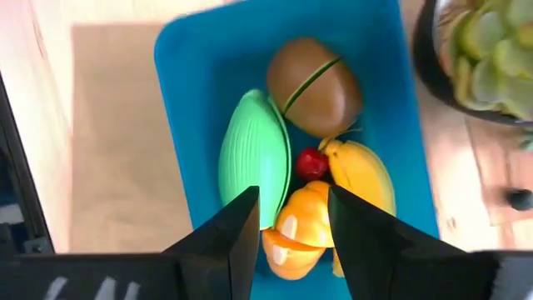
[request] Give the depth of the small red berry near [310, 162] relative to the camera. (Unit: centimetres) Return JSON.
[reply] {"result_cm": 18.4}
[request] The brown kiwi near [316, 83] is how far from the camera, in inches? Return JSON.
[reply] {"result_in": 5.9}
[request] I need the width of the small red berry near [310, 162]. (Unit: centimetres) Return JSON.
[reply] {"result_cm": 2.2}
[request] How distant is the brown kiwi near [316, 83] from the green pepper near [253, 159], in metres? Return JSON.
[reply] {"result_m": 0.057}
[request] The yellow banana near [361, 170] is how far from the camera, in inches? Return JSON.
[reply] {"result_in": 6.7}
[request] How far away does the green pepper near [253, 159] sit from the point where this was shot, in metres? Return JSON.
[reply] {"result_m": 0.164}
